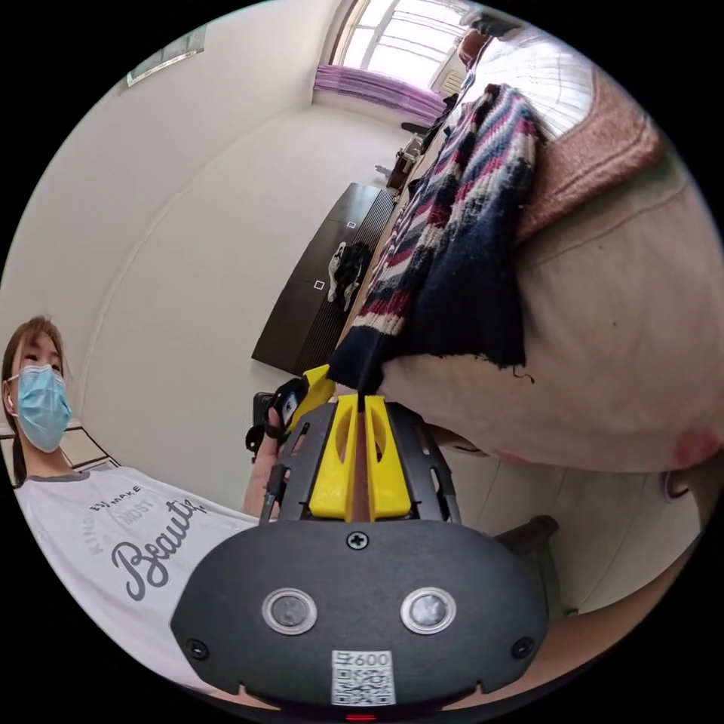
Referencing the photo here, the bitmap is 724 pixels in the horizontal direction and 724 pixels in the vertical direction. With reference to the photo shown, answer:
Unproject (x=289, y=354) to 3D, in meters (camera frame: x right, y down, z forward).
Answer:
(-0.615, -0.156, 1.825)

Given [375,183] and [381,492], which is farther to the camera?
[375,183]

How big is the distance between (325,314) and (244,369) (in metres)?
0.890

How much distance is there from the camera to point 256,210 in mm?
1913

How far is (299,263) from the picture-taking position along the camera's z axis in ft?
6.259

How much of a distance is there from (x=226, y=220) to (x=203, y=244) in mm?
406

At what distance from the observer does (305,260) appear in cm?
191.3

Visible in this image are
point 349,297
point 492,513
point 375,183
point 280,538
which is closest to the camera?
point 280,538

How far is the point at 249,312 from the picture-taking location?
71.63 inches

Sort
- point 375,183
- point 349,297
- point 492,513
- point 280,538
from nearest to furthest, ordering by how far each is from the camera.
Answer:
point 280,538
point 492,513
point 349,297
point 375,183

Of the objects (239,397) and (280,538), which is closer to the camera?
(280,538)

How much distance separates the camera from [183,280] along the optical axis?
68.34 inches

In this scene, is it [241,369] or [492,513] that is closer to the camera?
[492,513]

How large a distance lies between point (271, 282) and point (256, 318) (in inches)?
15.40

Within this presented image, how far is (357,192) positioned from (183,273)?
7.461 ft

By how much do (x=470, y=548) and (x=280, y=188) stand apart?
10.509 feet

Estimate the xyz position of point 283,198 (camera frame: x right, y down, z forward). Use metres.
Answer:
(-0.900, -2.082, 1.965)

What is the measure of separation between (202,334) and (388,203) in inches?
100.48

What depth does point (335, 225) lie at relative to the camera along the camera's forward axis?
1.987 metres

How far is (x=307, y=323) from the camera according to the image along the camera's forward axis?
185.7 centimetres

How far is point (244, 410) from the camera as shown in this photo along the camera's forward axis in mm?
1717

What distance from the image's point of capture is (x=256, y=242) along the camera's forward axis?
1887 mm

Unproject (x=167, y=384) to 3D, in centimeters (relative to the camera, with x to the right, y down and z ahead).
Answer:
(-191.7, 12.7, 161.3)
